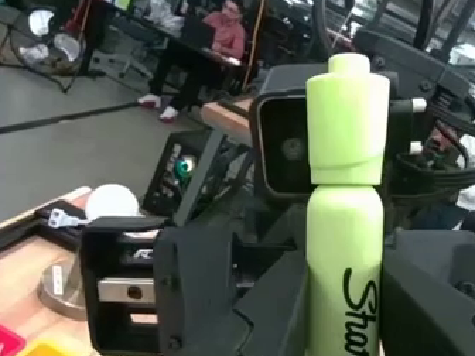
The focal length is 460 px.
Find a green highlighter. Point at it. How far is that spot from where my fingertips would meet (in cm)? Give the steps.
Where the fingertips would meet: pixel (345, 275), depth ≈ 11.0 cm
Green highlighter: pixel (348, 92), depth ≈ 9.3 cm
Ahead = object depth − fingertip depth = 9.3 − 11.0 = -1.7 cm
Right of the fingertips ≈ -0.1 cm
Down from the fingertips ≈ -4.0 cm
Straight-line distance = √(ahead² + right² + down²) = √((-1.7)² + (-0.1)² + (-4.0)²) = 4.3 cm
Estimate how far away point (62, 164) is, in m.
2.780
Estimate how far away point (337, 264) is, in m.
0.093
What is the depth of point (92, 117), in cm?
371.1
